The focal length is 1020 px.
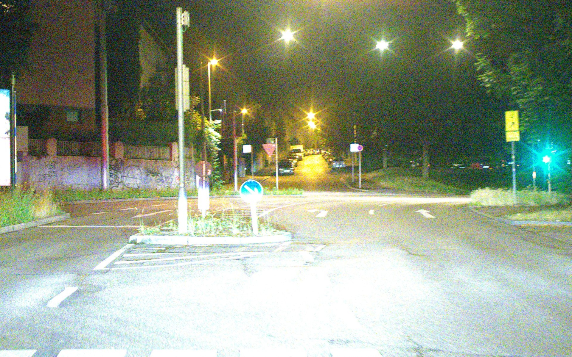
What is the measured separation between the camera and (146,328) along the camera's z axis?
30.0 ft

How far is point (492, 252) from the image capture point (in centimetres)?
1672

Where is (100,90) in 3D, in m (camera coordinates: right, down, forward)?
(-9.41, -4.30, 52.38)

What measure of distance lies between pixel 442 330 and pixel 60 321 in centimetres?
357

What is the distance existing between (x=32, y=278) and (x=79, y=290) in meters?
1.86

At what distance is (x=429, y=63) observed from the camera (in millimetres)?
72035

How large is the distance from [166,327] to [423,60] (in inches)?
2557

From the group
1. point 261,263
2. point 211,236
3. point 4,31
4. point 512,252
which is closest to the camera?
point 261,263

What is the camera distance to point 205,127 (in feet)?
197

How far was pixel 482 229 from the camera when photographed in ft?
75.0

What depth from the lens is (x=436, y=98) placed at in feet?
237

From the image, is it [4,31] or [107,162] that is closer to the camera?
[4,31]

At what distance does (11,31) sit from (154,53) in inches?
1594

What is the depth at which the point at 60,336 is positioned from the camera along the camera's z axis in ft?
29.1

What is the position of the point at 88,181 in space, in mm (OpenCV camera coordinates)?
(-9033, 316, 47160)

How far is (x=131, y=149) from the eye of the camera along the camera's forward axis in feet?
162

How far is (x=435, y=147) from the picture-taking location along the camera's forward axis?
2938 inches

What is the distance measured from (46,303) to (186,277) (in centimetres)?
274

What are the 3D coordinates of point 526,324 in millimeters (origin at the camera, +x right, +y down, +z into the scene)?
(2235, 1377, 9426)

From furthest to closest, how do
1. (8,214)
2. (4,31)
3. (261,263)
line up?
(4,31)
(8,214)
(261,263)

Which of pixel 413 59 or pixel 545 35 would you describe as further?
pixel 413 59

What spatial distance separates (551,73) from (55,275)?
1412 cm

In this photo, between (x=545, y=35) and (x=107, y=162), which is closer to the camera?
(x=545, y=35)
